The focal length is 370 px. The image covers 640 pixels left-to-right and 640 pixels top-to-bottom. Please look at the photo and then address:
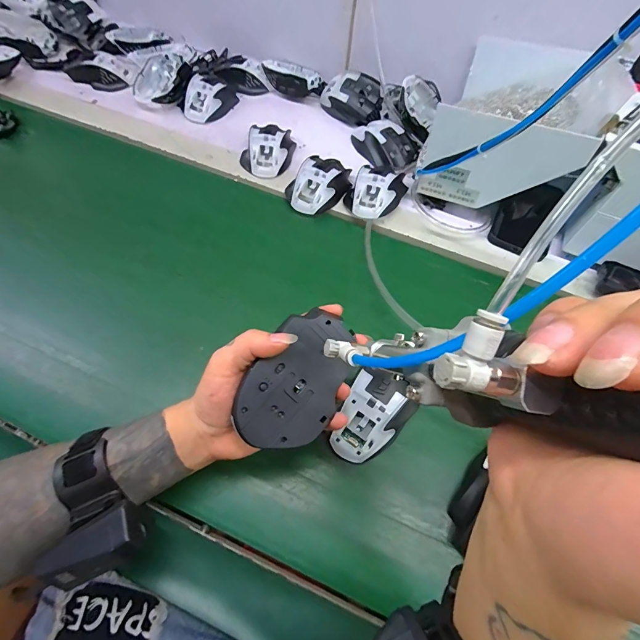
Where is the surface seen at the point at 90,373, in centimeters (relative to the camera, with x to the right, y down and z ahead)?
(-24.7, 5.7, 39.2)

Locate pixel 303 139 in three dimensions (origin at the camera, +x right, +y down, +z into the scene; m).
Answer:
(-0.028, -0.303, 0.614)

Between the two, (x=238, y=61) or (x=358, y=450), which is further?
(x=238, y=61)

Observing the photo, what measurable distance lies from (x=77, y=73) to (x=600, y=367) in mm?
852

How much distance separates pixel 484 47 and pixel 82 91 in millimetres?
669

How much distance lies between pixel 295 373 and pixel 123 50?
0.76 m

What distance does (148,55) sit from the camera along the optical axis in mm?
660

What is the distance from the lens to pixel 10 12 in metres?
0.69

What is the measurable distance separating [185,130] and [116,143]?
0.11m

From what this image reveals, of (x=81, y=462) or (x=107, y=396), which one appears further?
(x=107, y=396)

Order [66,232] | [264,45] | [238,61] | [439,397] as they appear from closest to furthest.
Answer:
[439,397]
[66,232]
[238,61]
[264,45]

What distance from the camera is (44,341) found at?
1.330 feet

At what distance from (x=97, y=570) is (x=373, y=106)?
0.68m

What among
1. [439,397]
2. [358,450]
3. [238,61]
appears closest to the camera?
[439,397]

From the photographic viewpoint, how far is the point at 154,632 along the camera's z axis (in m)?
0.38

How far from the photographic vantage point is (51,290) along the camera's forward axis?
454 mm

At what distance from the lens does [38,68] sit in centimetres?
68.0

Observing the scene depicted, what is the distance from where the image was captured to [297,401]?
0.924 feet

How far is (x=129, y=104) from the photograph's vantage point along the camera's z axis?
2.083 ft

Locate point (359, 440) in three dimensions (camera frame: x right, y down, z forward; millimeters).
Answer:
(39, 119, 361)

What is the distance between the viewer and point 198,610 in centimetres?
29.1

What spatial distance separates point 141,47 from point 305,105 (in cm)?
32.7
